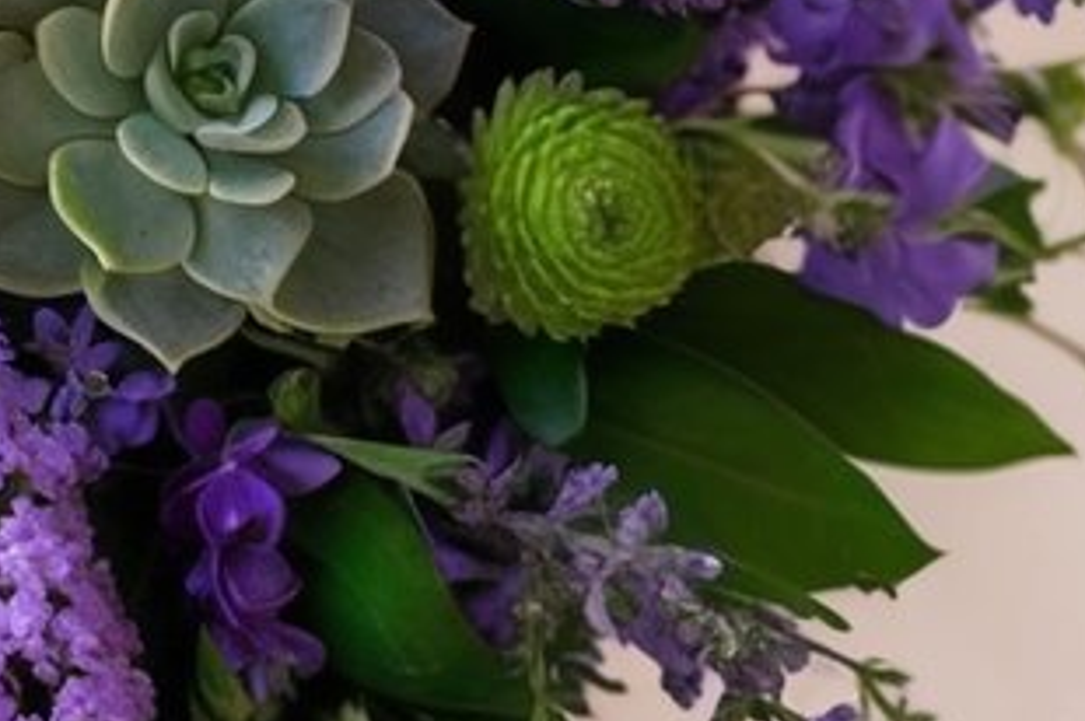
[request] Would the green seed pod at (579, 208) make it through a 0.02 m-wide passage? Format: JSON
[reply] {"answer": false}
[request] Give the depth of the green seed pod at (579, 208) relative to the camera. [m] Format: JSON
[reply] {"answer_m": 0.887}
